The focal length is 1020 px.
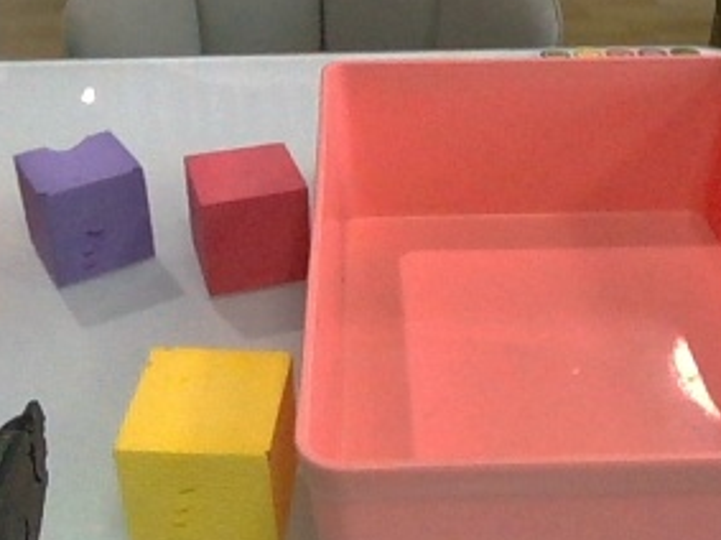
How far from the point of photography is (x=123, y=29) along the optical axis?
3.072 ft

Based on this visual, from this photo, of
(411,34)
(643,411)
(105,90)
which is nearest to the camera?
(643,411)

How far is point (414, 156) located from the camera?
24.00 inches

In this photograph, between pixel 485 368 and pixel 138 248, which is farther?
pixel 138 248

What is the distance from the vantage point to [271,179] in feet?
1.813

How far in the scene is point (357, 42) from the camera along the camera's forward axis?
104.4 cm

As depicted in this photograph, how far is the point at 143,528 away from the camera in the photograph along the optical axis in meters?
0.406

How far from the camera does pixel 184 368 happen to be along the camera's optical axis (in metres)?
0.416

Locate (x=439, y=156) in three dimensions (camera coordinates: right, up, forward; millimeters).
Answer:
(47, 69, 610)

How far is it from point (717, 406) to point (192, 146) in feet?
1.314

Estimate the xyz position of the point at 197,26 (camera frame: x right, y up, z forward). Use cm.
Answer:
(-16.6, 24.7, 101.4)

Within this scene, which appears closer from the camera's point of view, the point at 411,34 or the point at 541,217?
the point at 541,217

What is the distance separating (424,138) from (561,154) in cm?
8.4

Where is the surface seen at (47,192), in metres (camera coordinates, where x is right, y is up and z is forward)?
(-0.169, 0.042, 0.542)

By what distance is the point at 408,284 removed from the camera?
574 millimetres

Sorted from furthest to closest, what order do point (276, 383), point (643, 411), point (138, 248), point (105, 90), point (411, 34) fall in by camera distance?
point (411, 34)
point (105, 90)
point (138, 248)
point (643, 411)
point (276, 383)

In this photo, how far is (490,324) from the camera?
544 millimetres

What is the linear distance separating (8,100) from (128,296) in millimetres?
311

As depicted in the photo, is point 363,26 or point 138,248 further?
point 363,26

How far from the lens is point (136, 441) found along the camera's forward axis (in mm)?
384

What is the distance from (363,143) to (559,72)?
0.400ft

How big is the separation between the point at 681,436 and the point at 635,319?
8.7 cm

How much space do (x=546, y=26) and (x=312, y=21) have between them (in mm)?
249
